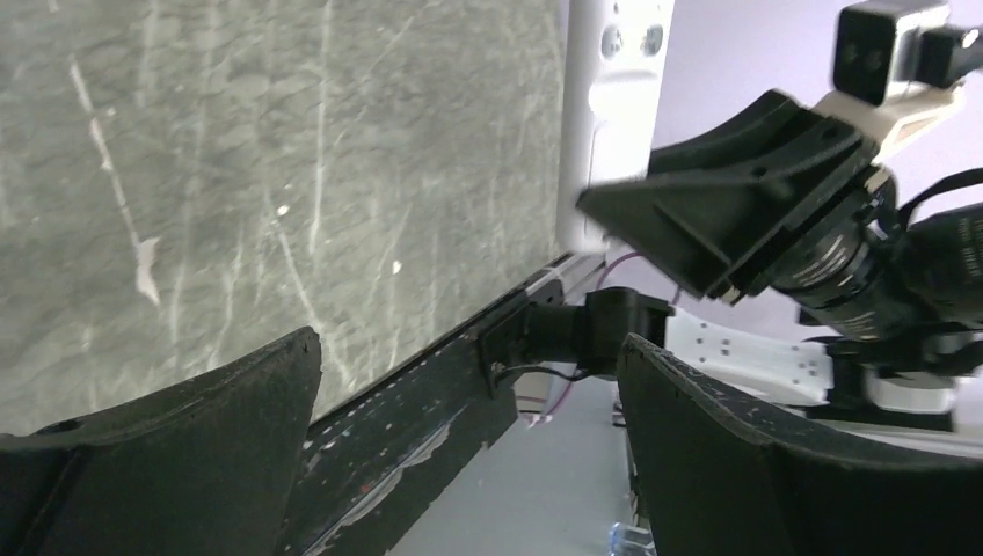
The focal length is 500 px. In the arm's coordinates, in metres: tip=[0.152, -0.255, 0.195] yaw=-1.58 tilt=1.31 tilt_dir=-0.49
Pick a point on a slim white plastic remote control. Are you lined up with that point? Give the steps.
Slim white plastic remote control: at (616, 28)
Spot straight below the gripper: (150, 340)
Offset right in the image ≈ 0.056 m
Offset up in the image ≈ 0.127 m
Image right, in the arm's axes = (cos(yaw), sin(yaw)) = (cos(-1.58), sin(-1.58)) = (-0.009, -1.000)
Image up, in the arm's axes = (-sin(yaw), cos(yaw)) = (1.000, -0.009)
Move = offset right · image right + offset up · image up = 0.056 · (-0.009, -1.000) + 0.127 · (1.000, -0.009) = (0.126, -0.057) m
New position = tip + move = (0.152, -0.255) + (0.126, -0.057) = (0.278, -0.312) m
Length of the move = √(0.126² + (-0.057)²) = 0.138 m
Lined up (within 0.02 m)? 0.138 ≥ 0.02, so no
